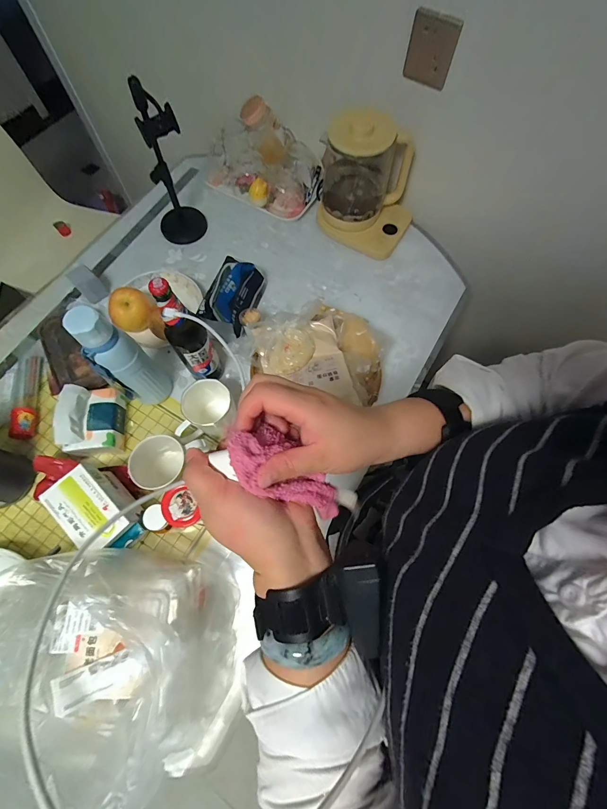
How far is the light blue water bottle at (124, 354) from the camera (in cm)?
57.3
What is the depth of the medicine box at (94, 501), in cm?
54.1
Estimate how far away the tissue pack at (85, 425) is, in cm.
62.4
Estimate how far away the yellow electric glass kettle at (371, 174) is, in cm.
72.2
